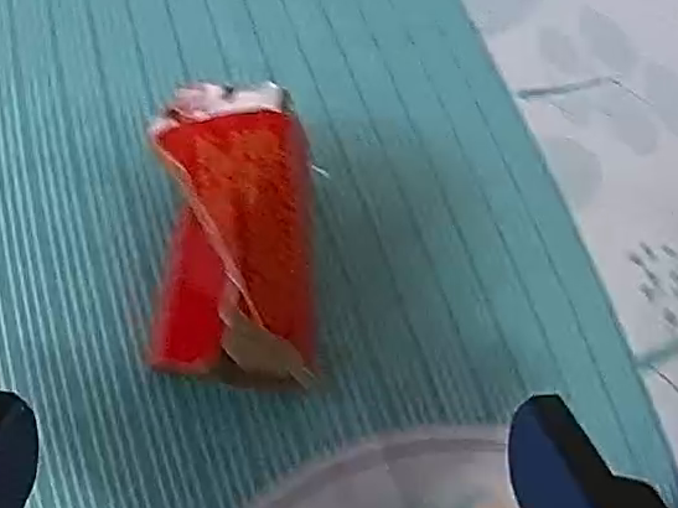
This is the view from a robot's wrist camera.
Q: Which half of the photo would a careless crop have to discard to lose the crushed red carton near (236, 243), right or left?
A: left
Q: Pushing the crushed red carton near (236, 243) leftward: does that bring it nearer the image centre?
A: no
